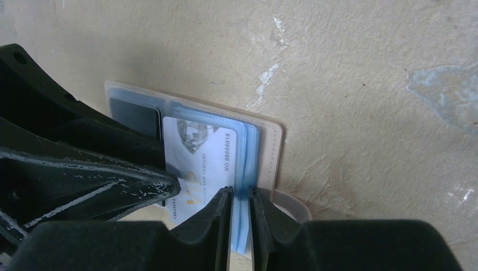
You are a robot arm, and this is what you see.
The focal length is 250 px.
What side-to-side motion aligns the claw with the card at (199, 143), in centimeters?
2.6 cm left
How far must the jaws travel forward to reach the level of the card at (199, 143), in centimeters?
2.2 cm
